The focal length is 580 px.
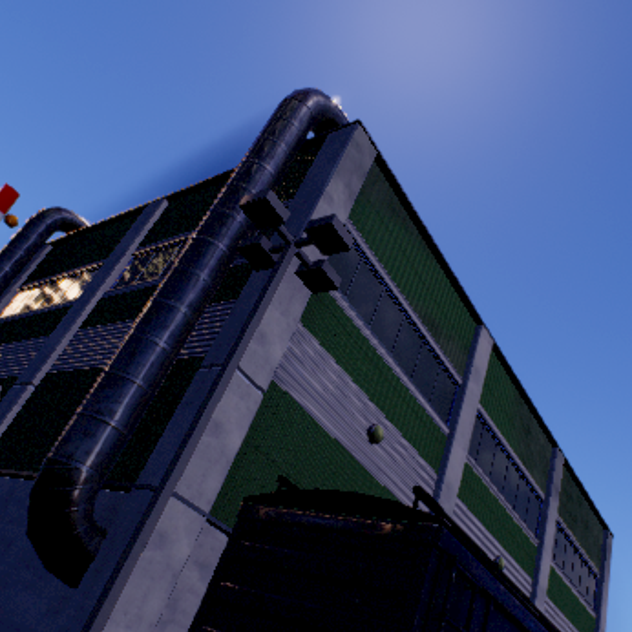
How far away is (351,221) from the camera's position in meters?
14.4

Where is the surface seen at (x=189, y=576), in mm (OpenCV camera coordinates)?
(-2090, 4327, 9652)

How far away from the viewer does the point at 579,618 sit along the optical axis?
2395cm

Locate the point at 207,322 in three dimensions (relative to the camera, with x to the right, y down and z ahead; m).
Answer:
(-2.32, 0.14, 12.77)

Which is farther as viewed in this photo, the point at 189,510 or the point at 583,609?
the point at 583,609

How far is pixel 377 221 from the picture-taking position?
1526 cm

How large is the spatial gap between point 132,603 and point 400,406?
27.6 feet

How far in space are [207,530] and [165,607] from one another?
1.33 metres

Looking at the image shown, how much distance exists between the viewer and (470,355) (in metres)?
18.4

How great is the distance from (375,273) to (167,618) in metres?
9.15

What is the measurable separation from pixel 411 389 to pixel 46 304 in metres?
13.2

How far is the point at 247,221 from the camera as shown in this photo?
41.6ft

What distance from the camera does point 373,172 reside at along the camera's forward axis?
15382 mm

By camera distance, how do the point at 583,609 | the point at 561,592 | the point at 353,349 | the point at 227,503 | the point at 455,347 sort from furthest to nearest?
the point at 583,609 → the point at 561,592 → the point at 455,347 → the point at 353,349 → the point at 227,503

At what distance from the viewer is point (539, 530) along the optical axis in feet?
70.7

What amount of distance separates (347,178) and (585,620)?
22.4 metres

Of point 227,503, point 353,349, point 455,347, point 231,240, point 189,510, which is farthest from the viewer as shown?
point 455,347

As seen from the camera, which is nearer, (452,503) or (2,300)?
(452,503)

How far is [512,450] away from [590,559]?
1014cm

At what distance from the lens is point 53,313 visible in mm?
19205

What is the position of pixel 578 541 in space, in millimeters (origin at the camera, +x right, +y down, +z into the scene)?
(11513, 9871, 24770)

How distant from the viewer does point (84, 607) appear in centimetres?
860

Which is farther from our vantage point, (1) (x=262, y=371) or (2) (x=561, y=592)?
(2) (x=561, y=592)
